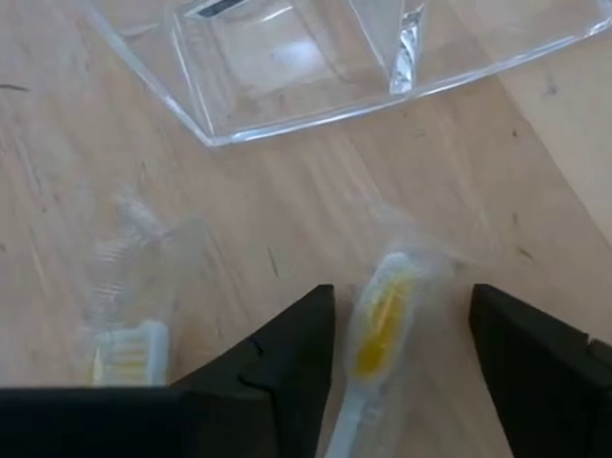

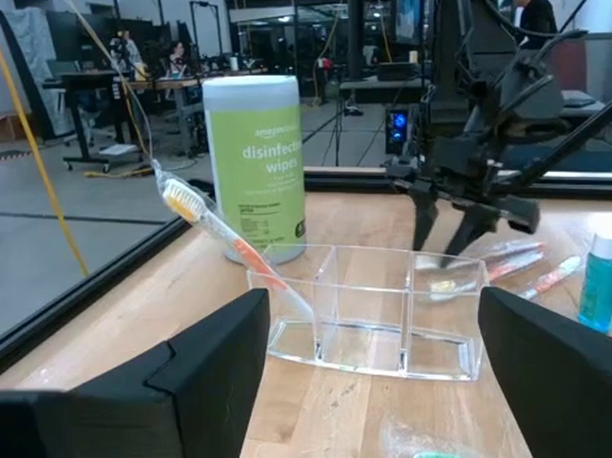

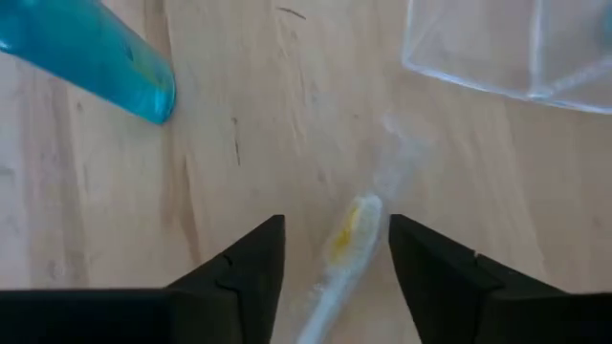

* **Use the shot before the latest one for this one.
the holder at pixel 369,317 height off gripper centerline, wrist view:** down: 16.9 cm
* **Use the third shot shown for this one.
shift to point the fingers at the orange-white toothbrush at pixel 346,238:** right: 0.5 cm, down: 1.4 cm
